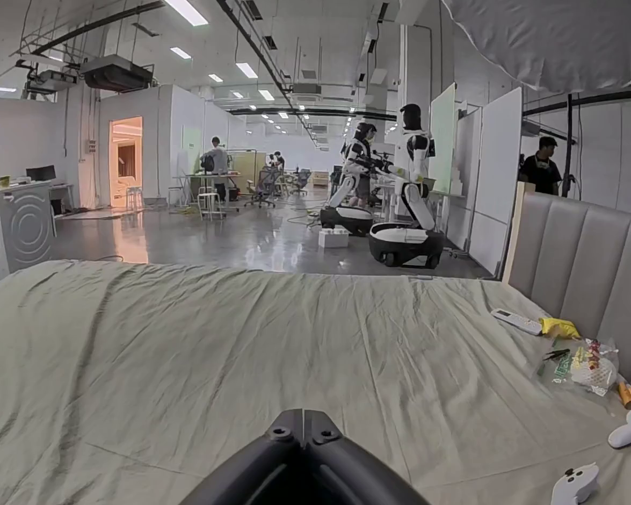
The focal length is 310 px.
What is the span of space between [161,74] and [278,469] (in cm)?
865.2

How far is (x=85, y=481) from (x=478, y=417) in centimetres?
55.2

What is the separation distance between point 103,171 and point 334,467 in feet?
27.374

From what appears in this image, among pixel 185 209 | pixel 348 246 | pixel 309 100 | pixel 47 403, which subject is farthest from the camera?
pixel 309 100

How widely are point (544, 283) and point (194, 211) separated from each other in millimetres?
5907

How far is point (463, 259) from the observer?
10.741 feet

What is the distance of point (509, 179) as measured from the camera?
233.3 centimetres

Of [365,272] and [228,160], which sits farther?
[228,160]

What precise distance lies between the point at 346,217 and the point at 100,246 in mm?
3331

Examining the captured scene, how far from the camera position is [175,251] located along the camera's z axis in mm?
3250

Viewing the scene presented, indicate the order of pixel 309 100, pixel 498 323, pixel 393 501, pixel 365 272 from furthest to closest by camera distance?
pixel 309 100, pixel 365 272, pixel 498 323, pixel 393 501

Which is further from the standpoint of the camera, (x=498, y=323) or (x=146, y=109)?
(x=146, y=109)

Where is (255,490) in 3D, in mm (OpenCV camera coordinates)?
(-15, 59, 59)

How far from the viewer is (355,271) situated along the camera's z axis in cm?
268.6

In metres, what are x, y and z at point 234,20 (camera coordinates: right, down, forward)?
(-1.361, -4.148, 4.317)

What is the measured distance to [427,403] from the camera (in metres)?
0.419

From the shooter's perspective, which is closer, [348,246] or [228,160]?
[348,246]

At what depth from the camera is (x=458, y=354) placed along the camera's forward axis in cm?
55.8

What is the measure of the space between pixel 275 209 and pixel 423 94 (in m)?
3.780

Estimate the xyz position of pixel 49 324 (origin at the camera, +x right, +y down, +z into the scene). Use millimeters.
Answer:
(-643, 157, 536)

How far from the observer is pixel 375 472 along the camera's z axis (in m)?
0.063

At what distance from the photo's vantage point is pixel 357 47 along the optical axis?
644.5 cm

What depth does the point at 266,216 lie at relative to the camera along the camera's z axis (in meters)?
5.463
